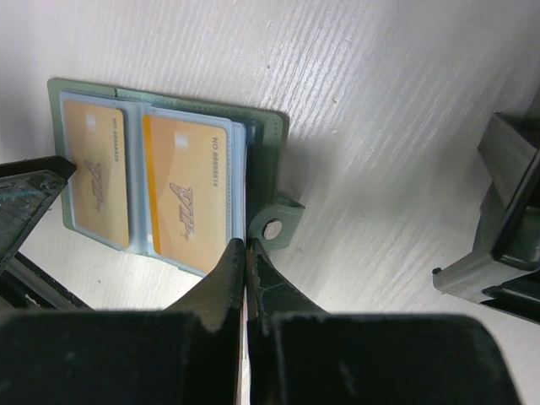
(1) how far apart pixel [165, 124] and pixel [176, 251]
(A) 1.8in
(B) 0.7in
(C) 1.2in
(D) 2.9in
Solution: D
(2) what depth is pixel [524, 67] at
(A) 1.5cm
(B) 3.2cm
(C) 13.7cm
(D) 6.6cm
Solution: C
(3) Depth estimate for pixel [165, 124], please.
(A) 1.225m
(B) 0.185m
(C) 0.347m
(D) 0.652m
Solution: B
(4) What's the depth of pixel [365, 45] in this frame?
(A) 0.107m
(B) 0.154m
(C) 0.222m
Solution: B
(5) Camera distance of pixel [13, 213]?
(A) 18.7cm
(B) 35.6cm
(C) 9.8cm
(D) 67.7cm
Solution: A
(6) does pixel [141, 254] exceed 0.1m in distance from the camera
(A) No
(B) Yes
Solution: B
